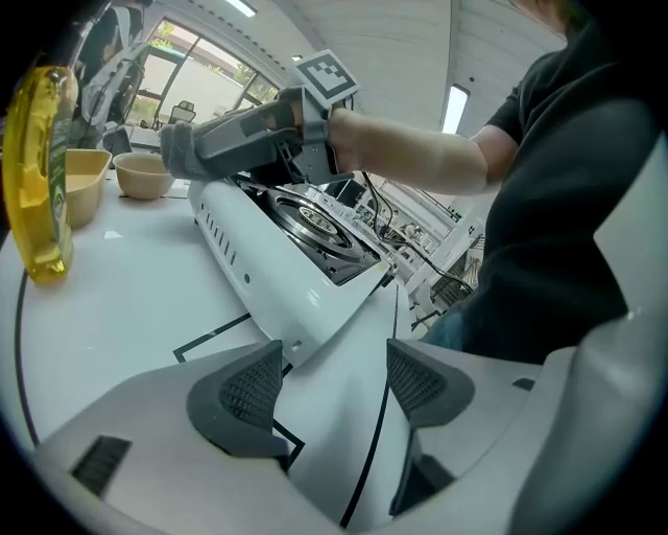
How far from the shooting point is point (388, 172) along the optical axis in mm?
204

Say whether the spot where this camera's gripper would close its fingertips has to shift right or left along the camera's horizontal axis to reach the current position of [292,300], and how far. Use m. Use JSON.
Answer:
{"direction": "left", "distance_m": 0.038}

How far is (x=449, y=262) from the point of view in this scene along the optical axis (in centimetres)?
424.6

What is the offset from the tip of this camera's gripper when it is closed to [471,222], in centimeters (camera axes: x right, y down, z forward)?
(329.4, -107.8, 291.7)

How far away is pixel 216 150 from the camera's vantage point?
0.122 m

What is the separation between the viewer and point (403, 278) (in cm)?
399.8

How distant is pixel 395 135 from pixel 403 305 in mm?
488

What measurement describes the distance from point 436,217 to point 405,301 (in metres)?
4.006

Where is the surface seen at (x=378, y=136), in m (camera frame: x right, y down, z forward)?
(0.056, -0.162, 0.163)

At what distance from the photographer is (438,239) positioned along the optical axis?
3.311 m

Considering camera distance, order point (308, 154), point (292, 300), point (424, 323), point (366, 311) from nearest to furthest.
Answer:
point (292, 300)
point (308, 154)
point (366, 311)
point (424, 323)

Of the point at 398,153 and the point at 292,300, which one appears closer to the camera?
the point at 292,300

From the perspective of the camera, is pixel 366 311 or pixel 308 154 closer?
pixel 308 154

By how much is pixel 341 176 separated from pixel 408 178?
4.06 inches

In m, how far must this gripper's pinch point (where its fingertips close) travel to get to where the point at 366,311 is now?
0.234

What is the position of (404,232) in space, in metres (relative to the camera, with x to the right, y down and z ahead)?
(1.718, -0.785, 3.632)

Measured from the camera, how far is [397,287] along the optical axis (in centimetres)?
61.6

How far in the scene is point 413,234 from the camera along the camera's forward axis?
356.6 centimetres

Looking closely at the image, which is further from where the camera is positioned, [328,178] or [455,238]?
[455,238]

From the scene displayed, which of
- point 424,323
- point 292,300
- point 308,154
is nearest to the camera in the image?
point 292,300

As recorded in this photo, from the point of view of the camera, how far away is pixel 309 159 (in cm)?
16.8

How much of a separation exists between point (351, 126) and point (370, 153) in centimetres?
4.3

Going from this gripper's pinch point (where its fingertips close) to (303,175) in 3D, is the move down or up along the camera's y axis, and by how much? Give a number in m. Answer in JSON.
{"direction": "up", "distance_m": 0.170}

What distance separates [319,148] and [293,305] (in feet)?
0.572

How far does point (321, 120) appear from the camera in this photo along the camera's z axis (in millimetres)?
133

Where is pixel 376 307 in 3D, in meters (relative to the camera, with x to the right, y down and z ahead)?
(0.103, 0.106, 0.372)

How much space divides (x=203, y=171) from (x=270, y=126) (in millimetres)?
91
